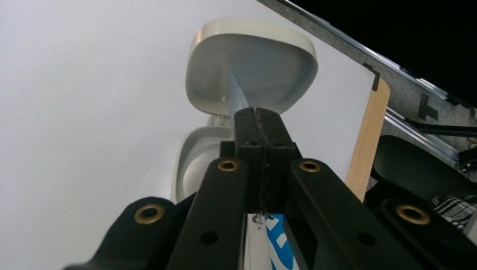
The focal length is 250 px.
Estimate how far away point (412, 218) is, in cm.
6.0
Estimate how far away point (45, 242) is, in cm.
20.8
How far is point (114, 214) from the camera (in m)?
0.230
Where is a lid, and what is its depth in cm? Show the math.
Position in the image: (251, 52)
Edge pixels: (188, 66), (316, 66)
Span in the image = 316 - 188 = 128 px
Real span ≈ 7.2 cm
Distance from the camera = focal length · real span / span in the image = 250 · 7.2 / 128 = 14.1 cm
